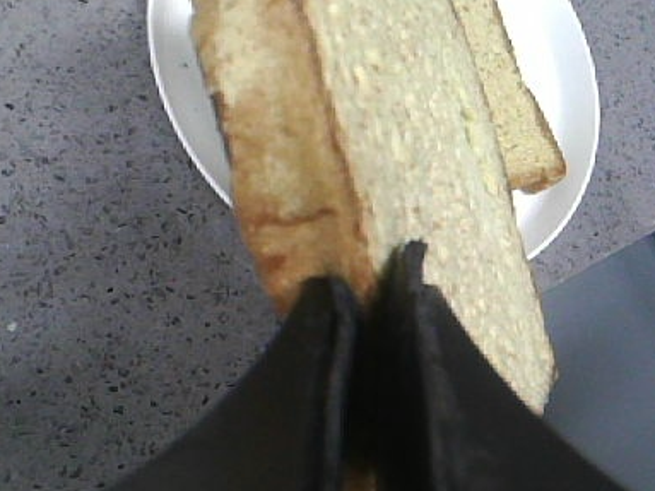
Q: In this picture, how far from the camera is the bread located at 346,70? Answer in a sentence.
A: I'd estimate 12.4 centimetres.
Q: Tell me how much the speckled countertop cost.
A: Can't tell from the photo.
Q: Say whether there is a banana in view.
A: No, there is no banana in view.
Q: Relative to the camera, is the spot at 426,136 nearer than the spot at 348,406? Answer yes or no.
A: No
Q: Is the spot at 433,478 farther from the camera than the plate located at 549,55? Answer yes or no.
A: No
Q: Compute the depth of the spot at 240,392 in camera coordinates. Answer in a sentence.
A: The spot at 240,392 sits about 9.2 centimetres away.
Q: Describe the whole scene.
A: A dark gripper is at the bottom of the view, with slices of bread in front of it. More bread sits on a round white plate, which rests on a grey speckled surface.
